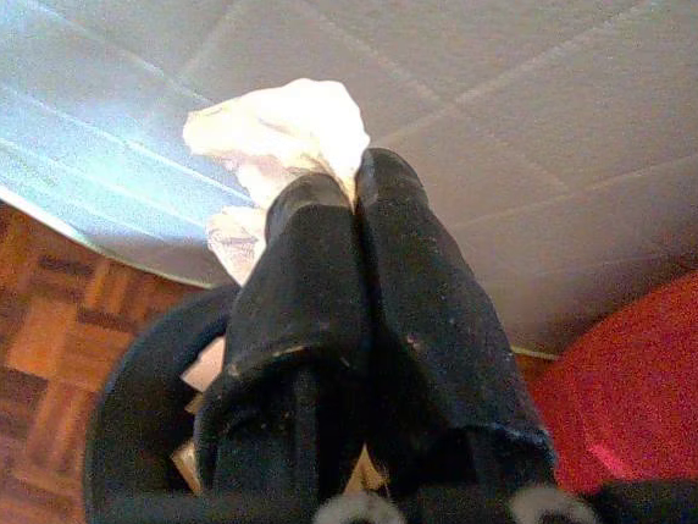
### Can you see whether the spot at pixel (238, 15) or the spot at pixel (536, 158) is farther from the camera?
The spot at pixel (536, 158).

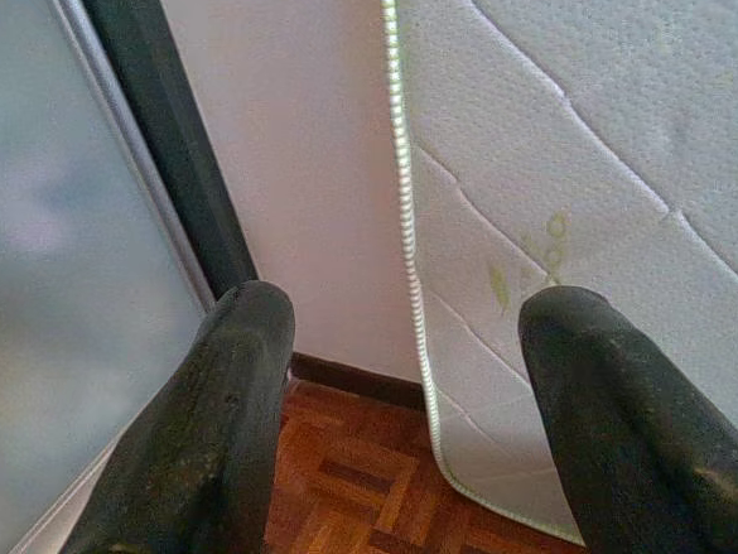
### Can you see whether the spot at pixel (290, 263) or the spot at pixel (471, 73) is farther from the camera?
The spot at pixel (290, 263).

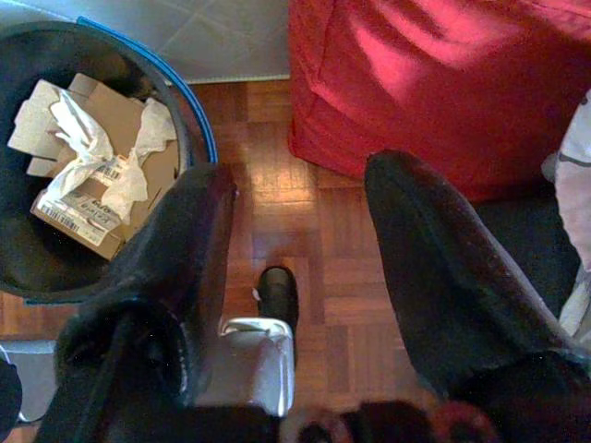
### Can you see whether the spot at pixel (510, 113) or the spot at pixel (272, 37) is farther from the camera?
The spot at pixel (272, 37).

